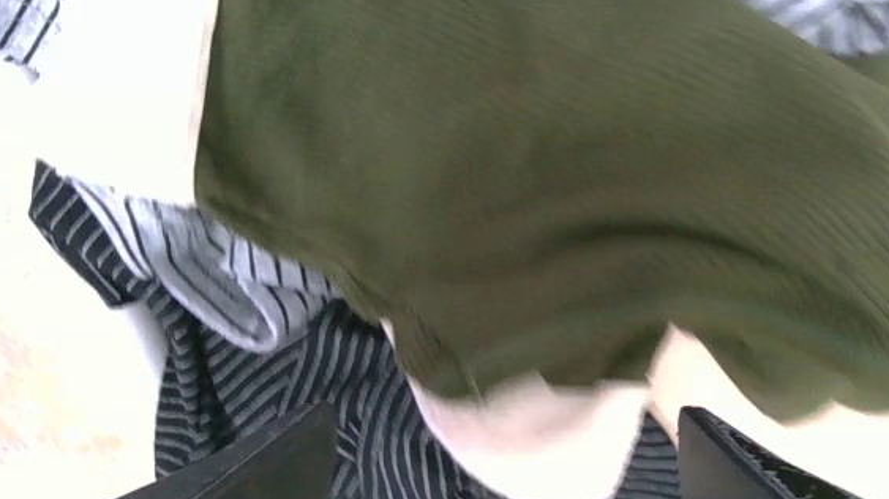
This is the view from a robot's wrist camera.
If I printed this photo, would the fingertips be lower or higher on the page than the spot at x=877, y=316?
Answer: lower
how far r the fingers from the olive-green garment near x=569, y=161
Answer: roughly 5.6 cm
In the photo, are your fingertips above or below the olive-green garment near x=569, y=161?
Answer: below
